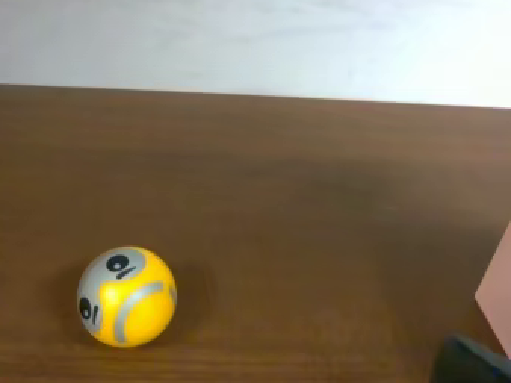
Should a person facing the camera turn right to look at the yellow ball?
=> yes
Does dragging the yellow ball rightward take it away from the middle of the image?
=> no
